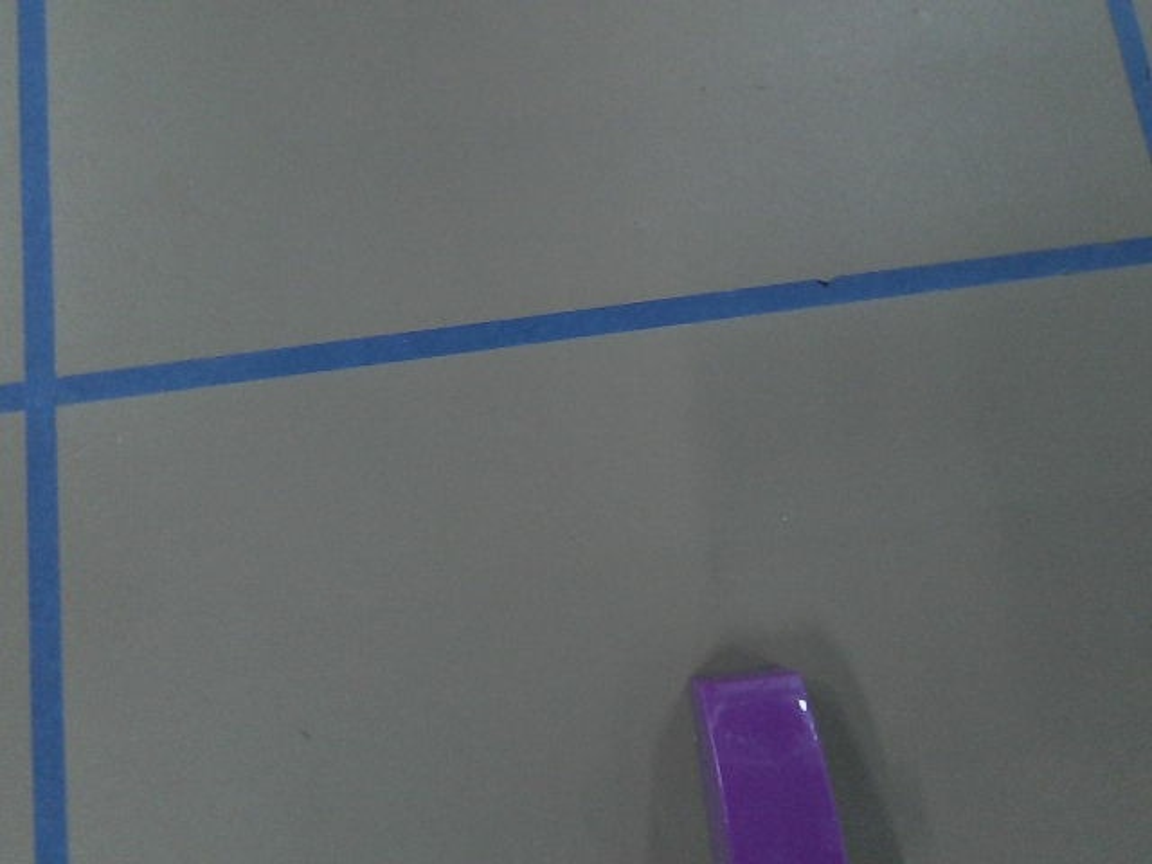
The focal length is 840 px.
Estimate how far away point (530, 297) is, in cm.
29.0
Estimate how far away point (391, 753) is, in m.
0.26
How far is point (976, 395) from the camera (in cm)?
28.7
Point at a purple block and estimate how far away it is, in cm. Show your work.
Location: (765, 773)
Edge pixels: (704, 780), (825, 763)
Size in the image = √((825 − 704)² + (780 − 763)²) = 122 px
True size ≈ 3.5 cm
Depth = focal length × true size ÷ size in the image = 840 × 3.5 ÷ 122 = 24.1 cm
